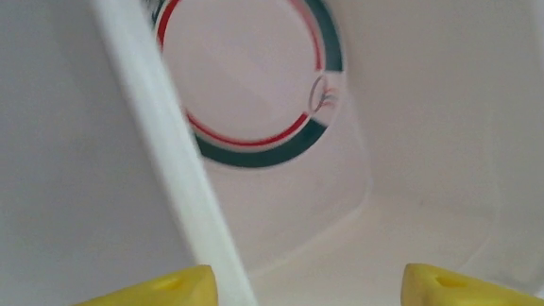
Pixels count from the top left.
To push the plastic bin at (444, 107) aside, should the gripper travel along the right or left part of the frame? right
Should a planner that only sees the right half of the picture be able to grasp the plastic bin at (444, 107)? yes
